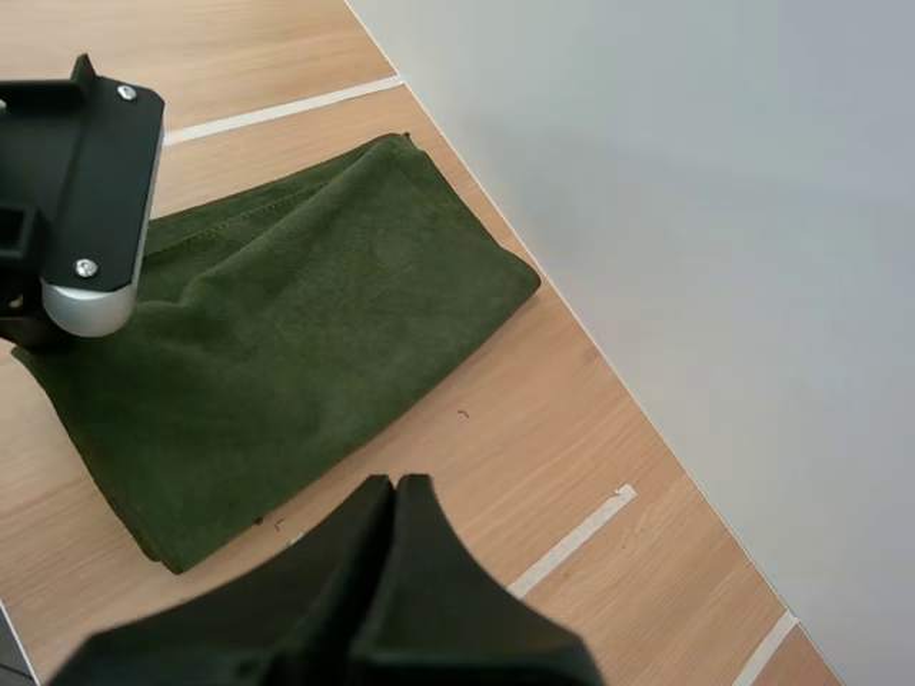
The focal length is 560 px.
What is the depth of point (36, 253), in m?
0.19
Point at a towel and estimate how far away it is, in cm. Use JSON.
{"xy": [286, 343], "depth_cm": 39.6}
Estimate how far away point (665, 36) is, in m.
0.33
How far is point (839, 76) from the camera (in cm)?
27.0
